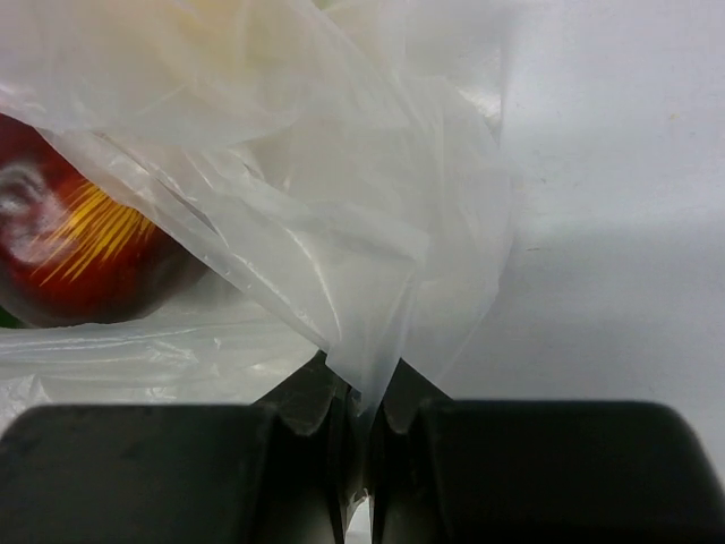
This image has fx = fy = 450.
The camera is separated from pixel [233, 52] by 156 millimetres.
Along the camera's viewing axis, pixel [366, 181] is 158 millimetres out.
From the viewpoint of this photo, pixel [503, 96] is 152 millimetres away.
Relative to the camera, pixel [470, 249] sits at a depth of 154 millimetres.
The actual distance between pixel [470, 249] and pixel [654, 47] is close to 87 millimetres.
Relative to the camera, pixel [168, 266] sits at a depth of 130 millimetres.
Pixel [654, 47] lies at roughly 142 millimetres from the camera.
